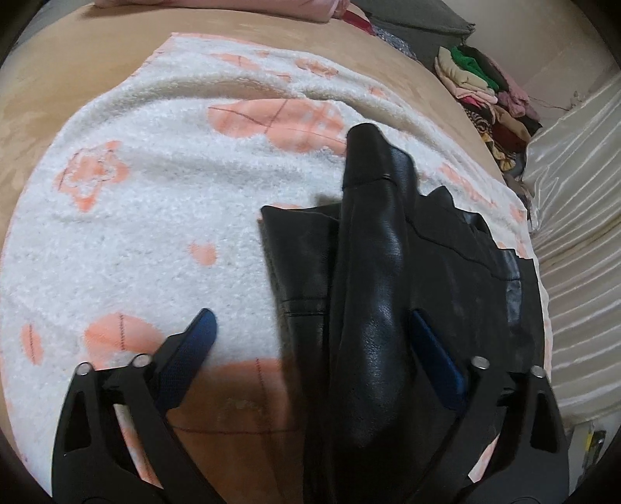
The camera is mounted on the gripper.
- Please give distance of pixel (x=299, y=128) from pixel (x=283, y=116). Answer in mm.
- Pixel (x=299, y=128) and pixel (x=283, y=116) sit about 19 millimetres from each other.
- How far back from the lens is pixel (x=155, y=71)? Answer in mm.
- The photo places pixel (x=155, y=71) at a depth of 148 millimetres.
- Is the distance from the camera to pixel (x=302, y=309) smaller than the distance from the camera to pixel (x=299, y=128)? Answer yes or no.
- Yes
